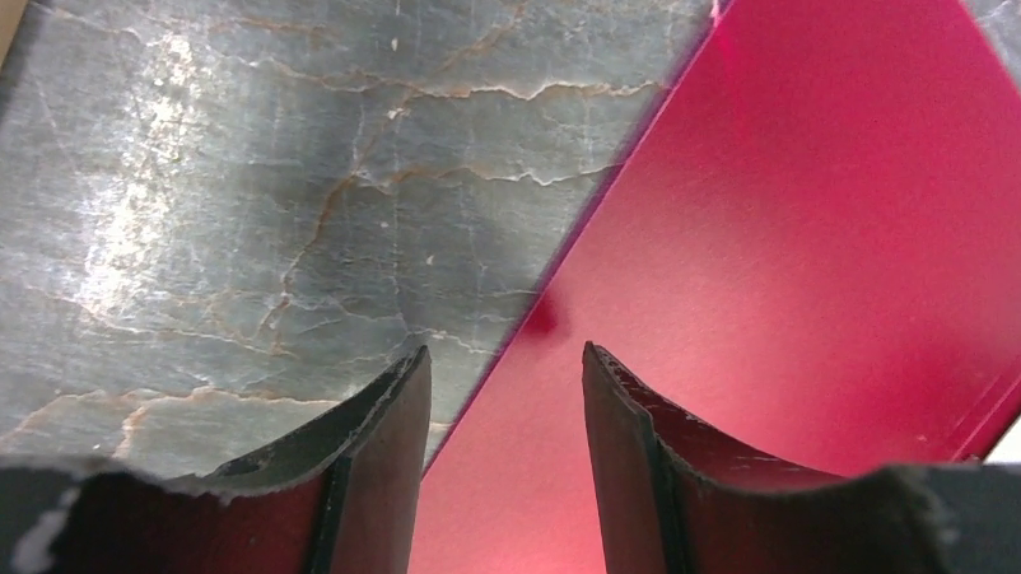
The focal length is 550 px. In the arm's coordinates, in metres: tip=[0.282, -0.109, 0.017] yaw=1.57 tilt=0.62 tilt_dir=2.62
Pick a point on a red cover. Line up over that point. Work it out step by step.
Red cover: at (802, 270)
Where the gripper would land: (494, 345)
Error right in the image: about 0.110 m
Error up in the image: about 0.011 m
Image right, in the arm's axes = (cos(yaw), sin(yaw)) = (cos(1.57), sin(1.57)) = (0.001, 1.000)
Image up, in the arm's axes = (-sin(yaw), cos(yaw)) = (-1.000, 0.001)
Move = error right * image right + error up * image up = 0.110 * (0.001, 1.000) + 0.011 * (-1.000, 0.001) = (-0.011, 0.110) m
Goal = tip + move = (0.282, -0.109) + (-0.011, 0.110) = (0.271, 0.001) m
Length of the move = sqrt((-0.011)^2 + 0.110^2) = 0.111 m
Lined up already (within 0.02 m)? 0.111 >= 0.02, so no
